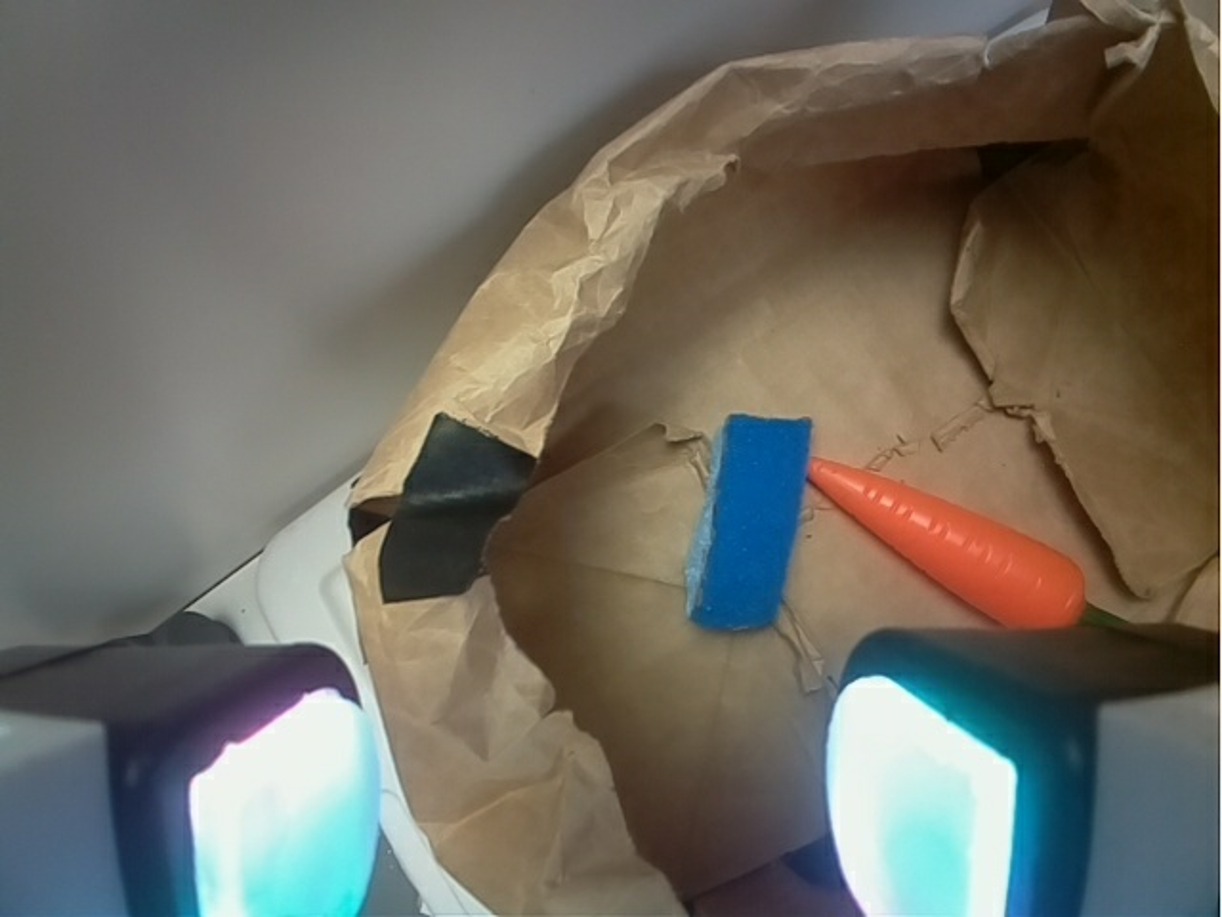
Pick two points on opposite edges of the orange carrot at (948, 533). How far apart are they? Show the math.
Physical size ≈ 2.5 cm
Edge pixels: (927, 577), (962, 507)
Apparent size = √((962 − 927)² + (577 − 507)²) = 78 px
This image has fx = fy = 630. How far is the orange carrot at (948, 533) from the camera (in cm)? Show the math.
Depth = focal length × physical size ÷ apparent size = 630 × 2.5 ÷ 78 = 20.2 cm
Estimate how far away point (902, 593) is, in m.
0.21
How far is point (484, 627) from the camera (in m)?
0.13
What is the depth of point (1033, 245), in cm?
20.6
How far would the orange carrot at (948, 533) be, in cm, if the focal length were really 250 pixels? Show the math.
Depth = focal length × physical size ÷ apparent size = 250 × 2.5 ÷ 78 = 8.0 cm
